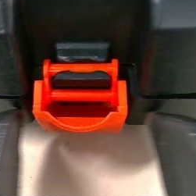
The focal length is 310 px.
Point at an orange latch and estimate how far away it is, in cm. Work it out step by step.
Position in the image: (77, 93)
Edges: (33, 95), (127, 95)
Size in pixels = 127 − 33 = 94 px
Actual size ≈ 2.7 cm
Depth = focal length × actual size ÷ size in pixels = 310 × 2.7 ÷ 94 = 8.9 cm
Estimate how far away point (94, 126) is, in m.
0.091
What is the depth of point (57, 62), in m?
0.090
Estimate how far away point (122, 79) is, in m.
0.093
